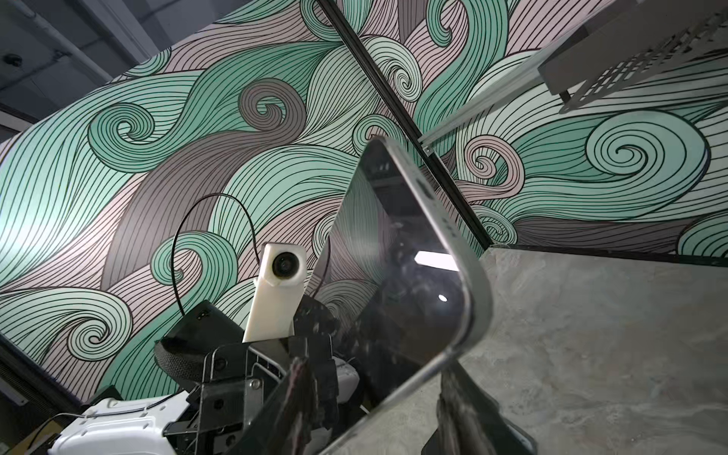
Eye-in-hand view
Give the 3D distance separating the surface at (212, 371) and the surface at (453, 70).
It comes to 0.644 meters.
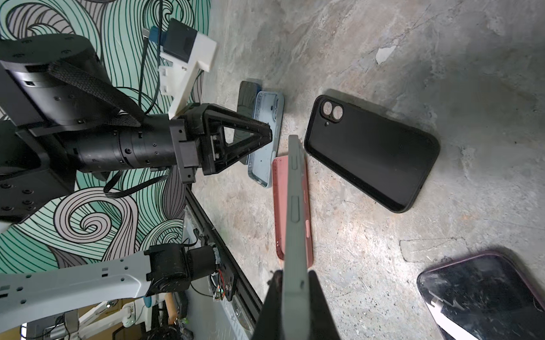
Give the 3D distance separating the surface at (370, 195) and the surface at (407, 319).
It comes to 0.111 meters.
